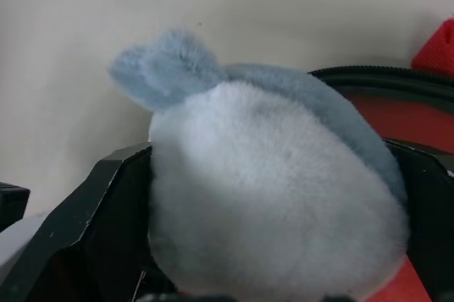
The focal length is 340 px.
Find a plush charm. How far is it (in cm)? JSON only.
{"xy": [278, 191], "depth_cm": 7.6}
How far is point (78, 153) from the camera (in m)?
0.253
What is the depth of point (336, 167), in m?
0.078
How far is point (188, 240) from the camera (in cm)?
8.0
